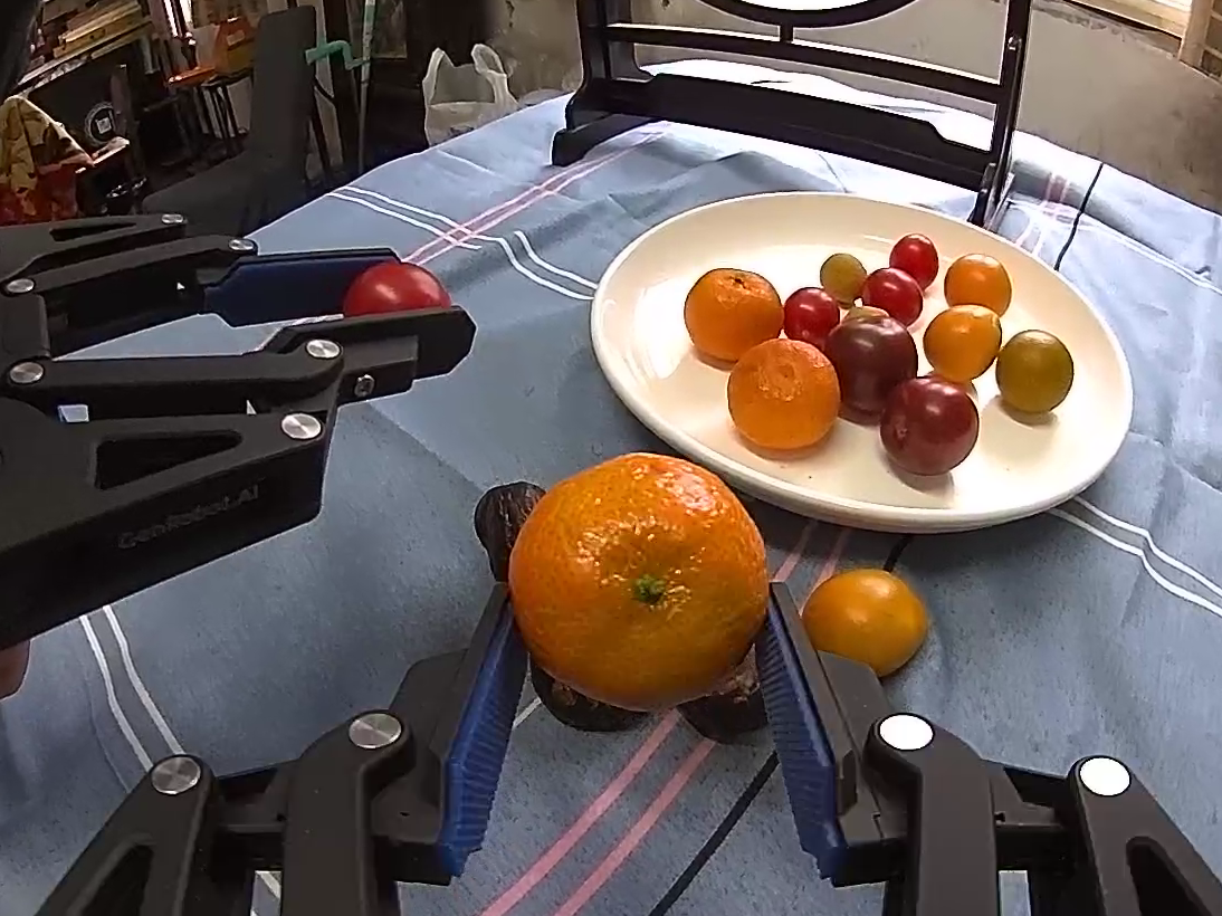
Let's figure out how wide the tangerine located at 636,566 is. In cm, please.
Around 4.1 cm.
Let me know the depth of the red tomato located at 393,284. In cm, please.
Around 16.4 cm.
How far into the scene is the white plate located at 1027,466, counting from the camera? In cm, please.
Around 25.5 cm.
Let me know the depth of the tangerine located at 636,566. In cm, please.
Around 10.0 cm.
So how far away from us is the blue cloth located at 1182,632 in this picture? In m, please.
Around 0.195 m.
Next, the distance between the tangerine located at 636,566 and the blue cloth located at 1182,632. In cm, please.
Around 23.5 cm.
